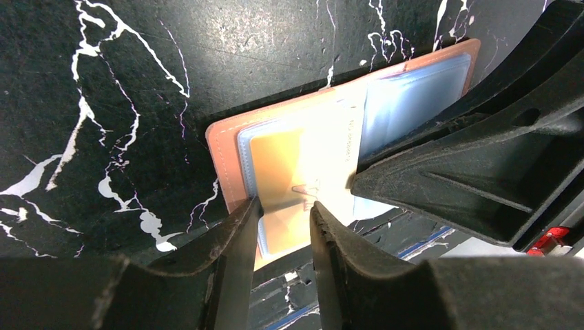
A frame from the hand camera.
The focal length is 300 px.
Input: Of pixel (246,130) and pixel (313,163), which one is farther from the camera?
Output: pixel (313,163)
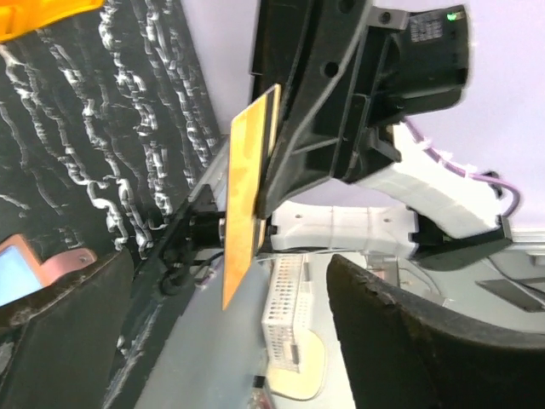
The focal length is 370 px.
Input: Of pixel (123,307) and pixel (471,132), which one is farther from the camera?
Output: pixel (471,132)
